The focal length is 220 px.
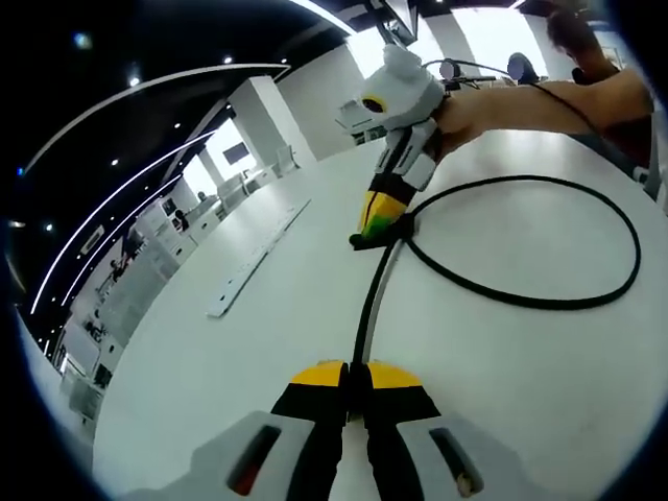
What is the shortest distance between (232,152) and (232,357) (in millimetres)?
4751

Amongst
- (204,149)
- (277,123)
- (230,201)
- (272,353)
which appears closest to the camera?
(272,353)

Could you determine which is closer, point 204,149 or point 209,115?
point 209,115

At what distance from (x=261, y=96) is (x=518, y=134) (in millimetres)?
4322

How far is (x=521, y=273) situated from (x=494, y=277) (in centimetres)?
2.2

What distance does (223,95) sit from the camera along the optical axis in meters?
3.227

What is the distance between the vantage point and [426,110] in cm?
16.3

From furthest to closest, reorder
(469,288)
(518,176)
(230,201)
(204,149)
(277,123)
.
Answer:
1. (204,149)
2. (277,123)
3. (230,201)
4. (518,176)
5. (469,288)

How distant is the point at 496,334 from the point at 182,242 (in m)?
2.362

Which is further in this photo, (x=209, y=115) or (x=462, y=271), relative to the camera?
(x=209, y=115)

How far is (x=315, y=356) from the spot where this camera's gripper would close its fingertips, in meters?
0.041

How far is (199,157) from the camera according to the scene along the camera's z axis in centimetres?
547.3

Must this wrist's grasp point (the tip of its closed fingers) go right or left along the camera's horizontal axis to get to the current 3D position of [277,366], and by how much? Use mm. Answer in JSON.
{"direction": "left", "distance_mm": 57}

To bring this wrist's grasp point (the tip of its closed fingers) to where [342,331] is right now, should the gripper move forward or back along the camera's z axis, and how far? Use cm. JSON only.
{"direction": "forward", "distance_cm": 3.3}

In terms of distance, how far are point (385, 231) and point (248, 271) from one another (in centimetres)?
21.3

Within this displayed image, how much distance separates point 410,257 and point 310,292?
3.92 inches

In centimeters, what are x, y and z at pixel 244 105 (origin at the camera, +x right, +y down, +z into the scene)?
(-207.3, -292.2, 316.6)

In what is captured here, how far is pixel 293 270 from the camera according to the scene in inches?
10.00

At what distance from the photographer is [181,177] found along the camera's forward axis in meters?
5.616

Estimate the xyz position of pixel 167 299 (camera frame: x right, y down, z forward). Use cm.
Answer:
(-52.3, 12.1, 45.5)

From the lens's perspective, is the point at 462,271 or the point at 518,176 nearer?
the point at 462,271

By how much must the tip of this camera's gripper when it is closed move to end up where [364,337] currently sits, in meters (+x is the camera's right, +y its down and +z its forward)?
(0.011, 0.003, 0.013)

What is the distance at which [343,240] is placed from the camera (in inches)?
10.11

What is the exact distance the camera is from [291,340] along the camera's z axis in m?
0.170

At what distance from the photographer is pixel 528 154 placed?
0.759 ft

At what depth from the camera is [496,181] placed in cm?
20.5

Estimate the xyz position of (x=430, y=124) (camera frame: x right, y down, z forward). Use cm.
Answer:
(7.4, -12.4, 17.1)
